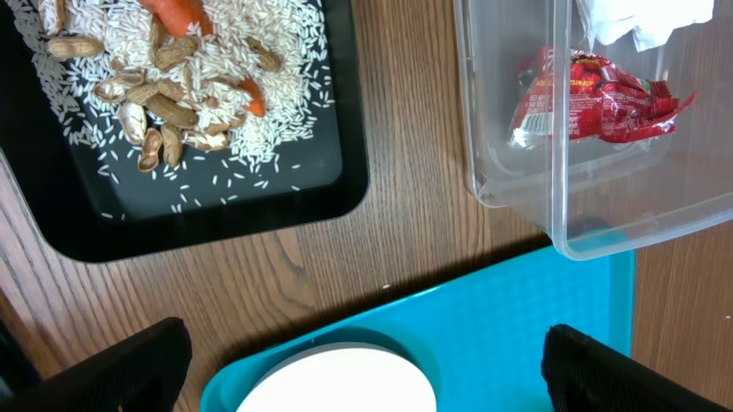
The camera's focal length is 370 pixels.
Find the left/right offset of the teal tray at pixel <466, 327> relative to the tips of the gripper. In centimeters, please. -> Right: 9.2 centimetres.
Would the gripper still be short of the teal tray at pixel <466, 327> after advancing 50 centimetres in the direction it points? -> Nope.
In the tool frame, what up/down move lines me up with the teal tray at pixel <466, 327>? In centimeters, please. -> Down: 18.3 centimetres.
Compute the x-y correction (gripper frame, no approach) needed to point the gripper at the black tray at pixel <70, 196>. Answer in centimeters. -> Left: 18.2 centimetres / down: 2.1 centimetres.
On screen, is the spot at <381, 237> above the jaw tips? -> Yep.
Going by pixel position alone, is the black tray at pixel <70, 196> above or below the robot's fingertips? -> Above.
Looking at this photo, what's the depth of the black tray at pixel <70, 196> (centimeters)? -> 22.5 centimetres.
